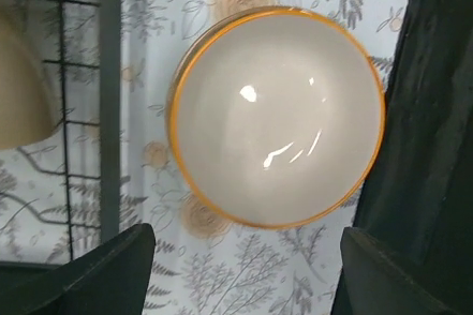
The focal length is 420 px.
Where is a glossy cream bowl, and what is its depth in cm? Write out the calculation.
Position in the image: (276, 113)
Edge pixels: (228, 21), (325, 213)
Size in the image = sqrt((325 - 228)**2 + (213 - 21)**2) = 215 px
Real size ~ 11.3 cm
Depth = focal length * real size / size in the image = 420 * 11.3 / 215 = 22.1 cm
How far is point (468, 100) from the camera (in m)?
0.306
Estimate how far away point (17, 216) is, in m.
0.303
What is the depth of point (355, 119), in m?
0.230
